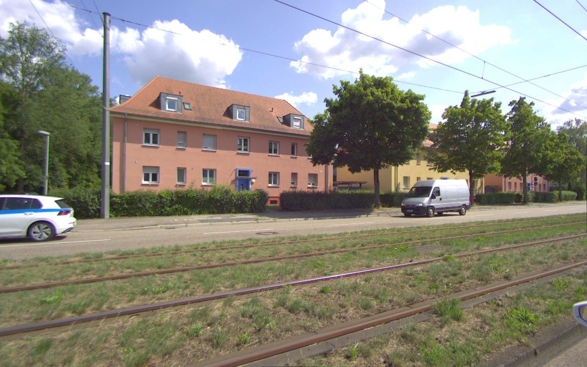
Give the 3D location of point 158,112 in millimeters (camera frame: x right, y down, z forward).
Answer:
(-10668, -5465, 23413)

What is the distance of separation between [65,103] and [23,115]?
7.98 metres

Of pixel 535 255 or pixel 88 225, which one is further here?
pixel 88 225

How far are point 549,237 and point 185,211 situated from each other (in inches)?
681

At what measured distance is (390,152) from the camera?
22.2 meters

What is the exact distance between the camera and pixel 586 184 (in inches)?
2423

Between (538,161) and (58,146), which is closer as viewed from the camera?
(538,161)

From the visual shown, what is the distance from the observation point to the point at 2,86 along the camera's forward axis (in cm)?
3203

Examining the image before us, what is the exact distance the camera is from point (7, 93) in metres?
37.0

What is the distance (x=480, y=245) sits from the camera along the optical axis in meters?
7.13

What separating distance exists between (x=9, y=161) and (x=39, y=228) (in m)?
32.8

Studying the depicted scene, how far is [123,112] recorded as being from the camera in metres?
22.2

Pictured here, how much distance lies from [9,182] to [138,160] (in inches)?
1194

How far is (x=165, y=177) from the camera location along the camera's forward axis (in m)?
24.0

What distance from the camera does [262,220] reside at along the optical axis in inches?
630

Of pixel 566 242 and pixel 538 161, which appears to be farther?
pixel 538 161

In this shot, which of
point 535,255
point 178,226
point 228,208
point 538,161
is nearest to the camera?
point 535,255

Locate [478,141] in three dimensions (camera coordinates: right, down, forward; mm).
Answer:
(18780, -4346, 30953)

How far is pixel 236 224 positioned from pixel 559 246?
11049 mm

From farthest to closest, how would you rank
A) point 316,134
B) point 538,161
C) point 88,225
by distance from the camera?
point 538,161
point 316,134
point 88,225

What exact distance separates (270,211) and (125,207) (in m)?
8.38

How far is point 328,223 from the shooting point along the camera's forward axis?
13.6 meters

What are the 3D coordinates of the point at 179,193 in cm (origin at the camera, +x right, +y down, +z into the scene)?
(-709, 45, 1832)
